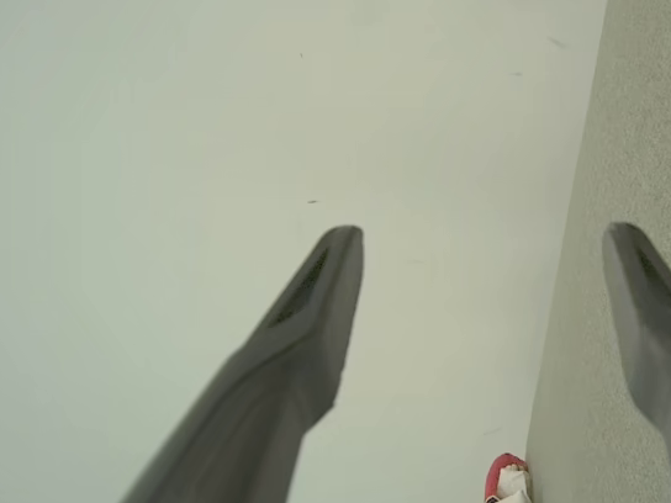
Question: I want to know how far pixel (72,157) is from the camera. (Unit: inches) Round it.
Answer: 27 inches

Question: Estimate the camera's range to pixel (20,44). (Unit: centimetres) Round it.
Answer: 62 centimetres

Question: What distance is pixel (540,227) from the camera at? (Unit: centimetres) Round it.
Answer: 64 centimetres

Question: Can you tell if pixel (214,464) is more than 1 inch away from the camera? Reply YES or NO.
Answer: YES

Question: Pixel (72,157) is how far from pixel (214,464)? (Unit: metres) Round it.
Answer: 0.67 metres

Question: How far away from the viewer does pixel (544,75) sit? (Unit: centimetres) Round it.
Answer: 53 centimetres

